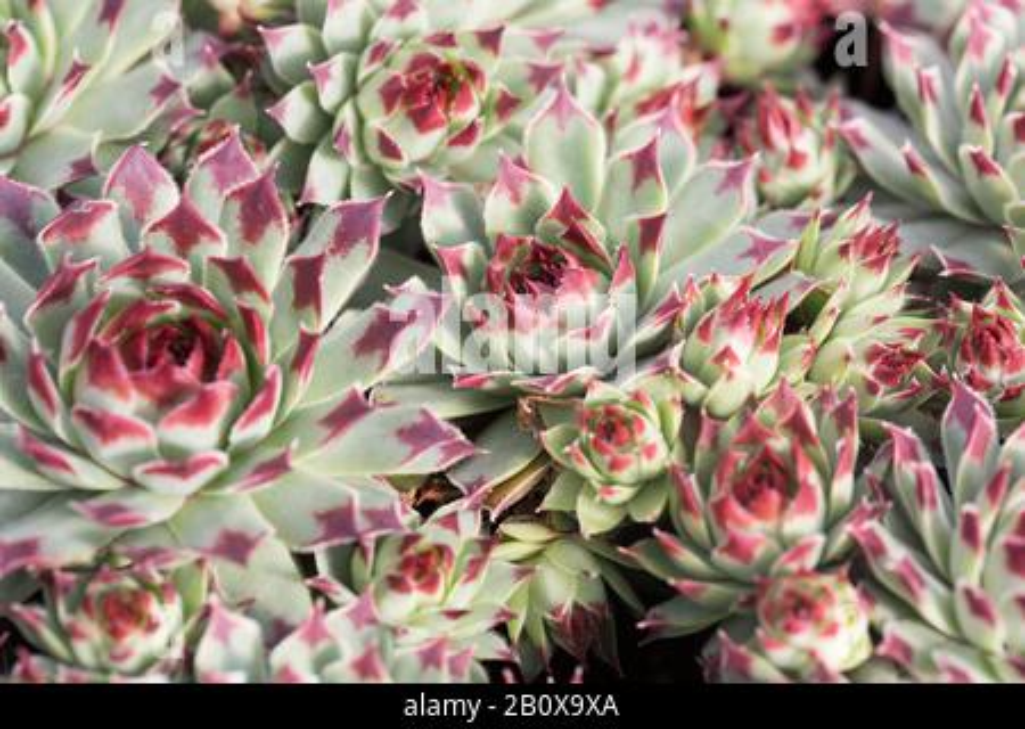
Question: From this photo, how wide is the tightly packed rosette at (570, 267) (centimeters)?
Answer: 7.0 cm wide.

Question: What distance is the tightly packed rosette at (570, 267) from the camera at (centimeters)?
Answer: Its depth is about 42.2 cm.

